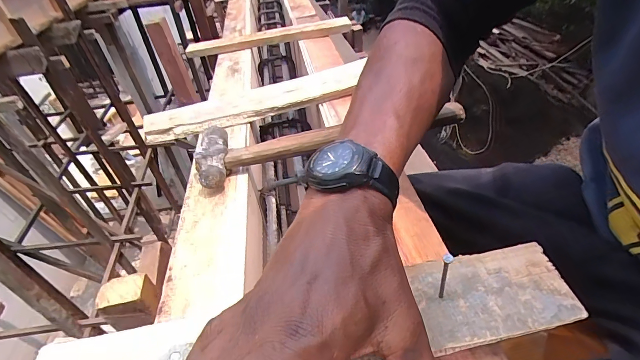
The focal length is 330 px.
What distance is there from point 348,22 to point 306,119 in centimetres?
30.3

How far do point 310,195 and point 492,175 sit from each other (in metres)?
0.334

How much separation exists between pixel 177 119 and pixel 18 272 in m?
1.574

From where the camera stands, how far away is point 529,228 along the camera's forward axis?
0.365m

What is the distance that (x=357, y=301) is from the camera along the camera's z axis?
0.159 meters

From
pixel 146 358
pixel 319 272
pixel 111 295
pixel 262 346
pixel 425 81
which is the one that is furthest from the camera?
pixel 111 295

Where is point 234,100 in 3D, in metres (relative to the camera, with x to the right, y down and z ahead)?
(-0.123, -0.115, 0.475)

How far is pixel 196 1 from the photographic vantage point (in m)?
1.352

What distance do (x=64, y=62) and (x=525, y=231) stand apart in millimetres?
2571

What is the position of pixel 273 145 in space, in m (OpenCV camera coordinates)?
(-0.052, -0.039, 0.369)

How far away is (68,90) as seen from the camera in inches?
89.49

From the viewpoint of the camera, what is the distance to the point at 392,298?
0.170 meters

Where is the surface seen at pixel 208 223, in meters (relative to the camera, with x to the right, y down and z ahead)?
(-0.110, 0.043, 0.323)

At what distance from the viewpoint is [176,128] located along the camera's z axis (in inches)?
17.27

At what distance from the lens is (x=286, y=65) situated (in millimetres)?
774

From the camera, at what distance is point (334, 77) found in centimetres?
49.3

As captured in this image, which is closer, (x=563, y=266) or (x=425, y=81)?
(x=425, y=81)

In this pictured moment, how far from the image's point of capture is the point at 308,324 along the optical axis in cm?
14.7

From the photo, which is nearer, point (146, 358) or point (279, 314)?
point (279, 314)

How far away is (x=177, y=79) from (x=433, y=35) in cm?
93.4

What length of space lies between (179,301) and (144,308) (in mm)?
320

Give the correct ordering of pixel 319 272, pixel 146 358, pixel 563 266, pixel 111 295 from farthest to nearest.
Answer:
pixel 111 295
pixel 563 266
pixel 146 358
pixel 319 272

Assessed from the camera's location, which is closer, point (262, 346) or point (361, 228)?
point (262, 346)
